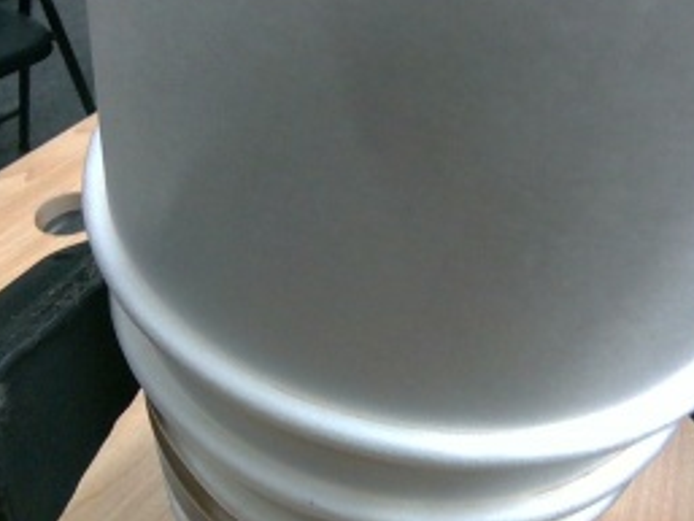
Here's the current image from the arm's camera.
* **the uppermost white paper cup seen at column 476, row 163 camera depth:** 1.4 inches
* **the spot at pixel column 49, row 174 range from camera:** 18.5 inches
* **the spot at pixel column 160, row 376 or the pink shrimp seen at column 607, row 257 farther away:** not in frame
* **the spot at pixel column 444, row 85 depth estimate:** 1.3 inches
